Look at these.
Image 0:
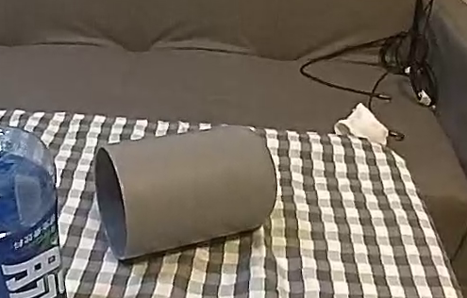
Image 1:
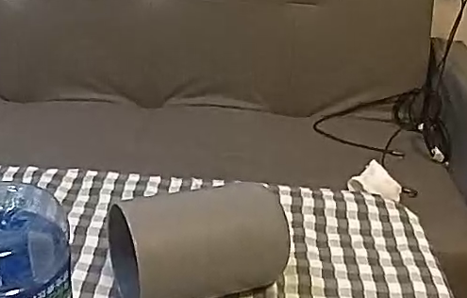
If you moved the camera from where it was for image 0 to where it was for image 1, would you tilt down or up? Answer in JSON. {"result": "up"}
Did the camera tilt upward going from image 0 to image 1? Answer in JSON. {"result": "yes"}
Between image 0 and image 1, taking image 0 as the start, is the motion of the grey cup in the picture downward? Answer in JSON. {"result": "yes"}
